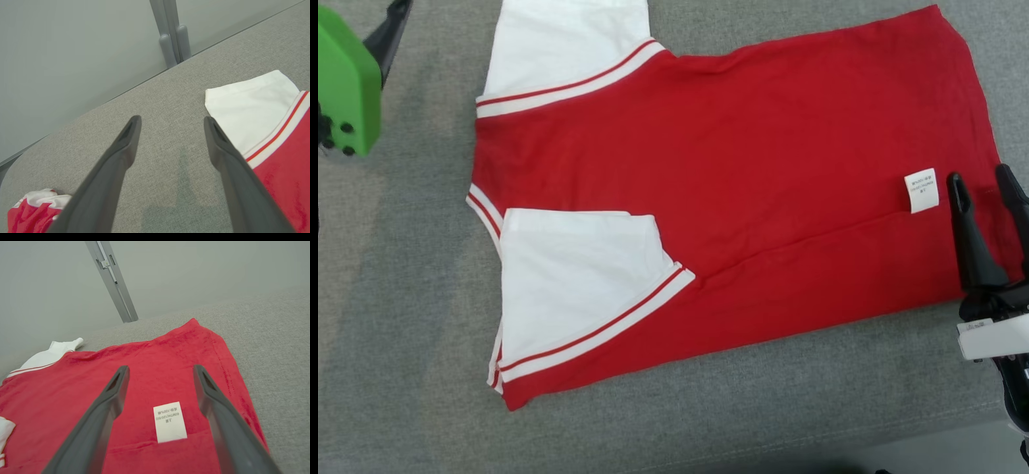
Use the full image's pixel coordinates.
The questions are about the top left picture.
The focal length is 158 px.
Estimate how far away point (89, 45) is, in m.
0.45
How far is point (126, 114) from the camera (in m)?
0.27
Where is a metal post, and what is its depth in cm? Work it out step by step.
Position in the image: (171, 32)
Edge pixels: (159, 34), (186, 27)
Apparent span = √((186 - 159)² + (34 - 27)²) = 28 px
Real span ≈ 9.8 cm
Depth = focal length × real span / apparent span = 158 × 9.8 / 28 = 55.3 cm
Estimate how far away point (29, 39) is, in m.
0.37
